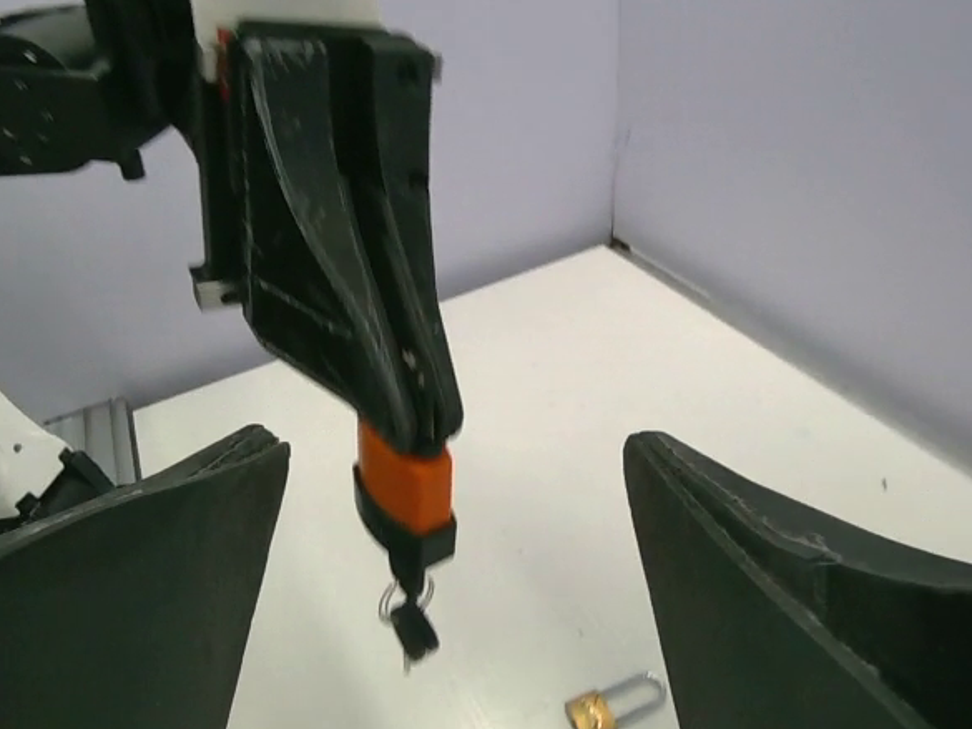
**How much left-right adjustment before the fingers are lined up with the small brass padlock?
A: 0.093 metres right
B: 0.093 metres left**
A

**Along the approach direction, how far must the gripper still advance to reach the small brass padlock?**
0.021 metres

